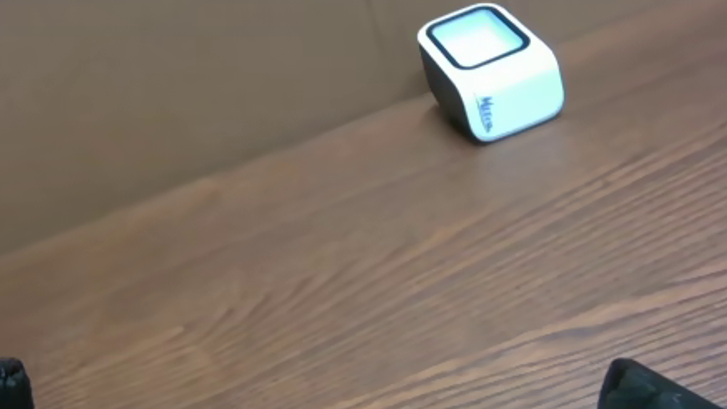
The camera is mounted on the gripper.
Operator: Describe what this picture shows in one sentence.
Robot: A small white device with a dark-framed square window on top sits near the back of a brown wood-grain surface, with dark gripper tips at the bottom corners.
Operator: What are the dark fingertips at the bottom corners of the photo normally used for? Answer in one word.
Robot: Grasping
Operator: Work out how far the point at (x=468, y=72) is from the camera's viewpoint. Answer in cm. Tell me briefly.
Robot: I'd say 48.0cm.
Operator: What's the depth to the point at (x=408, y=122) in cm? Tell me briefly.
Robot: Roughly 57.4cm.
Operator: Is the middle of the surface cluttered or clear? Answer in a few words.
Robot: It is clear.
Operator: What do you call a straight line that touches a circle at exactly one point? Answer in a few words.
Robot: A tangent line
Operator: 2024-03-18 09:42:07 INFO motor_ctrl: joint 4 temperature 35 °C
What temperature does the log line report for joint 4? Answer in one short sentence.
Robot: Joint 4 is at 35 °C.
